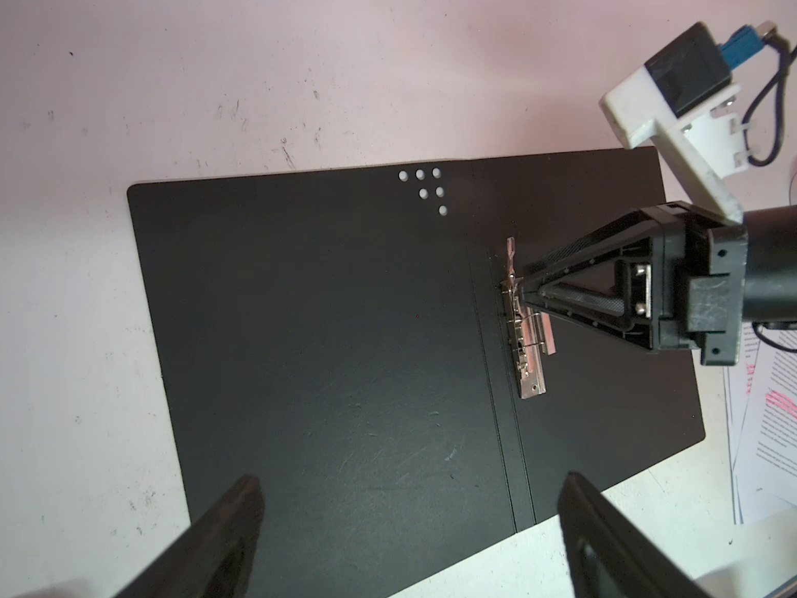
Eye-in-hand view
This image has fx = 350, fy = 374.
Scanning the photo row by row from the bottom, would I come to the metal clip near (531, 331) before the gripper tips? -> no
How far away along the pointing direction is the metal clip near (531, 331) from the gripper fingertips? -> 8.1 in
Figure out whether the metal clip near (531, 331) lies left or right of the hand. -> right
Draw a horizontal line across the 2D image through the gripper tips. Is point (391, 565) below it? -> yes
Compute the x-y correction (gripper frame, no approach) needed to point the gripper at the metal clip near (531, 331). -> right: 4.6 in, down: 2.9 in
